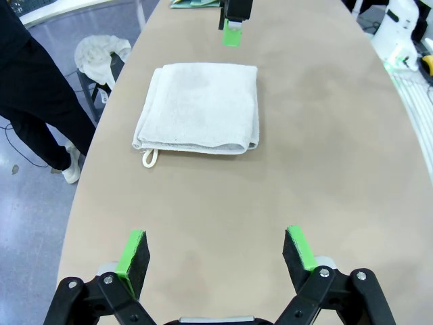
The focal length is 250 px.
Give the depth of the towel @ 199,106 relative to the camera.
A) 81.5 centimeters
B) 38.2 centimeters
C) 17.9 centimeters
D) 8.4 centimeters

B

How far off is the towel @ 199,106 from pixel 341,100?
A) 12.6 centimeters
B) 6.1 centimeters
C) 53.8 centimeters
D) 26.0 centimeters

D

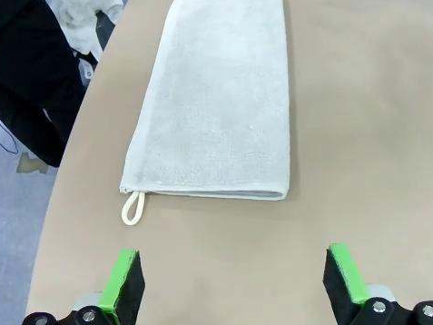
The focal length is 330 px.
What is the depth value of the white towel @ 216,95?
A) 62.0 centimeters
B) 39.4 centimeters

B

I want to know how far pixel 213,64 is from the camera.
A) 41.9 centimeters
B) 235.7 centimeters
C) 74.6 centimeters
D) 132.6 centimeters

A

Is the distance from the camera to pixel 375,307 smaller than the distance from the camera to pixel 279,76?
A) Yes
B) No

A

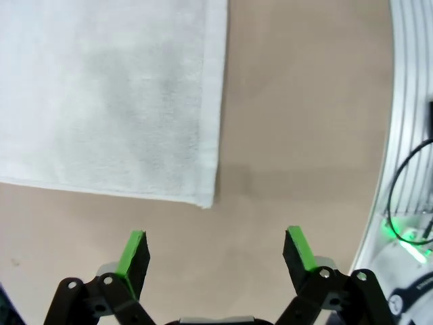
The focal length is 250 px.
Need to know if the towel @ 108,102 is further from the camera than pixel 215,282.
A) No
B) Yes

A

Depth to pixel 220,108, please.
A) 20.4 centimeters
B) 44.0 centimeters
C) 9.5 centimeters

A

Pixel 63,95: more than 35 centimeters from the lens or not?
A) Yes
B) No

B

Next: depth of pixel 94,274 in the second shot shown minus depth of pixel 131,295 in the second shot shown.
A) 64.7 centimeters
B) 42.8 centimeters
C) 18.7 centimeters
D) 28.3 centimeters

C

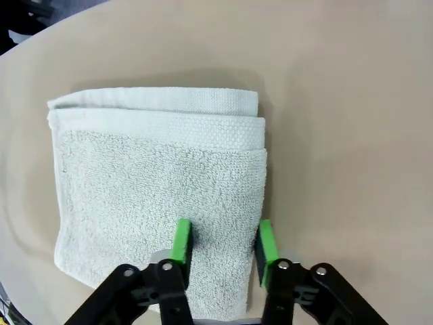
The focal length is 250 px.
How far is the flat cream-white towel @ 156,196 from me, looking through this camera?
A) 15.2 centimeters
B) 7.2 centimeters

A

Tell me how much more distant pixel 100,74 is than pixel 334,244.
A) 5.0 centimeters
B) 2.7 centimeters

B

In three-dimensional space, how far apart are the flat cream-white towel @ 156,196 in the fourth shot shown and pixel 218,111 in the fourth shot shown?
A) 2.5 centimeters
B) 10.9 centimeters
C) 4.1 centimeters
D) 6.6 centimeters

D

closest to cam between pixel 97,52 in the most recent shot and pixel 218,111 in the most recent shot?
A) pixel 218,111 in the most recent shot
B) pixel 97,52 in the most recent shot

A

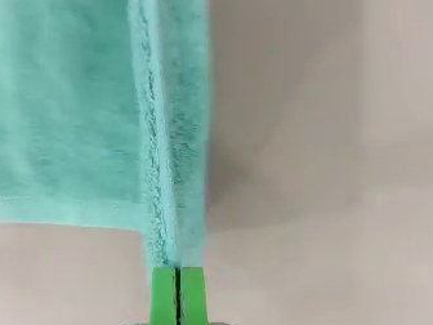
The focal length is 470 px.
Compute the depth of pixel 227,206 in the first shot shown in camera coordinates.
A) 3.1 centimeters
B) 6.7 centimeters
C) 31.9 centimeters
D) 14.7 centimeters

C

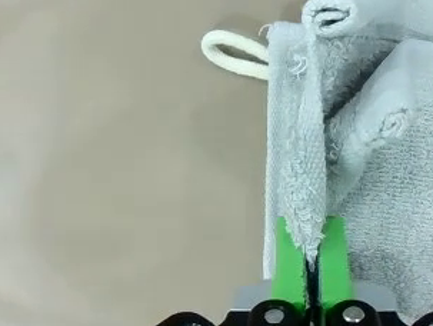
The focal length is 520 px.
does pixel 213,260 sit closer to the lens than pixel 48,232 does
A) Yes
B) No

A

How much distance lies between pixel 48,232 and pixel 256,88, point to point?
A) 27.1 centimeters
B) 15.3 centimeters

B

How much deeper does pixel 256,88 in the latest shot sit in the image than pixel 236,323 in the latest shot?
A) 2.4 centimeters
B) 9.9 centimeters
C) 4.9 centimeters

B

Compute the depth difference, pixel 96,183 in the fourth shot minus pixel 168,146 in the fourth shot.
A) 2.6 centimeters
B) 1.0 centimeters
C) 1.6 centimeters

A

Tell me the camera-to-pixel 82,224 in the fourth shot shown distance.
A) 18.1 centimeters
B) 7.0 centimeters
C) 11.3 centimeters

A

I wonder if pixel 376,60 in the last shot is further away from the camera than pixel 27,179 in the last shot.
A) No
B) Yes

A

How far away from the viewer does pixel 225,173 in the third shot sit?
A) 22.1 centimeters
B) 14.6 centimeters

A

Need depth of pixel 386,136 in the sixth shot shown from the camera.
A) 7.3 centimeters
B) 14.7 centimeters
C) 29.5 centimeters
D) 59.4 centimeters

B

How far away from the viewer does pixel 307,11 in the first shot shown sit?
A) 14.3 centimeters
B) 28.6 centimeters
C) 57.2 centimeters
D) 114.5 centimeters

C

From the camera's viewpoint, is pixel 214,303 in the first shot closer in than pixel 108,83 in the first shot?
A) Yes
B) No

A

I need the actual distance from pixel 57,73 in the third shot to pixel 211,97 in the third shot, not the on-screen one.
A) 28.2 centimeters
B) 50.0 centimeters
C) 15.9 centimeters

C

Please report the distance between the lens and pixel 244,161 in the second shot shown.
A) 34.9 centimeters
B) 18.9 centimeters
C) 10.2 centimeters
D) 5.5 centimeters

A

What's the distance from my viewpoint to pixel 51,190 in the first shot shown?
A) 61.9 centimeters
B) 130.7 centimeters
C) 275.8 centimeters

B

